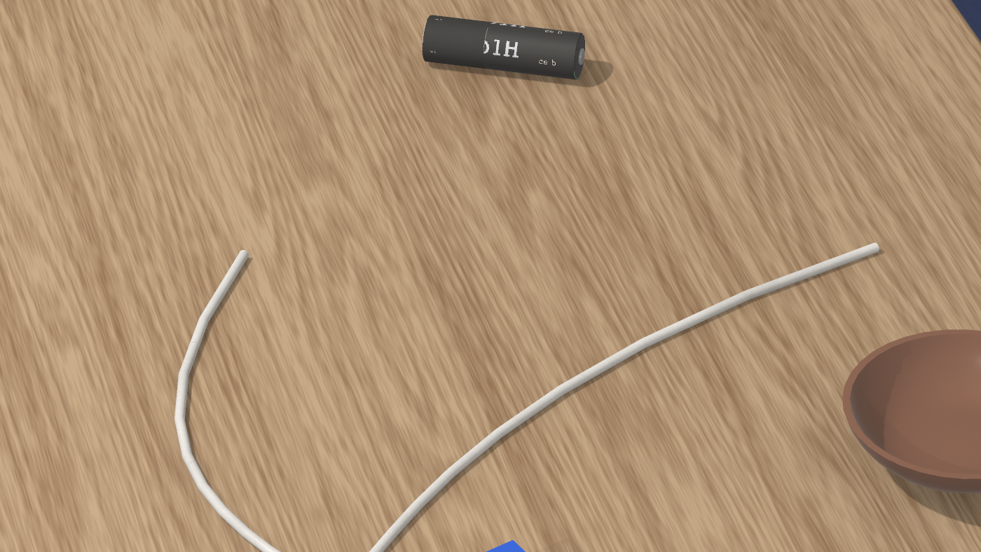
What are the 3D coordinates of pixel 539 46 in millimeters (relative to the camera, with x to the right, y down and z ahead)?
(22, -101, 1837)

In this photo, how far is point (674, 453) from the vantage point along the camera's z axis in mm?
1631

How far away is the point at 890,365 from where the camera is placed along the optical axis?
64.70 inches

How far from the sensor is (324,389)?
1670 millimetres

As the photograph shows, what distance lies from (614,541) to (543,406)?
8.6 cm

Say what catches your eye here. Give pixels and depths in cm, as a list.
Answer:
- battery (504,47): 184.1 cm

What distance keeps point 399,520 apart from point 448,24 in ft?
1.074

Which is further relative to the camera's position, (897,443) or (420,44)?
(420,44)

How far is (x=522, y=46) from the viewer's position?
1.839 m

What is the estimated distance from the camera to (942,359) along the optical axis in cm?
165.0

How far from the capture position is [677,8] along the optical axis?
6.211ft

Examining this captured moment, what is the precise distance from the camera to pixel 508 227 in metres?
1.758

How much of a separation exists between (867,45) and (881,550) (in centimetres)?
35.2

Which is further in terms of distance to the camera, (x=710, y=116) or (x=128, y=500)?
(x=710, y=116)

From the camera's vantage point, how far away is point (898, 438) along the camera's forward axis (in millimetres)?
1628

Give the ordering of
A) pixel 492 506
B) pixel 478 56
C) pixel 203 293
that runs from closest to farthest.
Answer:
pixel 492 506 → pixel 203 293 → pixel 478 56

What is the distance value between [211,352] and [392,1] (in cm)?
27.3

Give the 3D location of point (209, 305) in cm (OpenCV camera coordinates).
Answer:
(-11.5, 1.2, 171.1)
